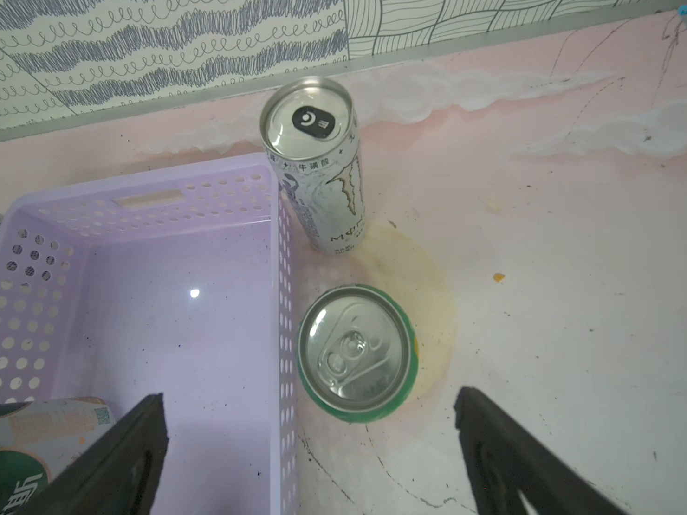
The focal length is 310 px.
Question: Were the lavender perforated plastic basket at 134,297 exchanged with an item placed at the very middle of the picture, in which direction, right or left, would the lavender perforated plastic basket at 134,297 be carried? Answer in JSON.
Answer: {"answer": "right"}

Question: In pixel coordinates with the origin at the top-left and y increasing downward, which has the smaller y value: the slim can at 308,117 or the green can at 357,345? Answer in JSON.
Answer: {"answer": "the slim can"}

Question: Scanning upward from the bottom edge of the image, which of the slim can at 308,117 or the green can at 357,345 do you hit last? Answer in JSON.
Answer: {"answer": "the slim can"}

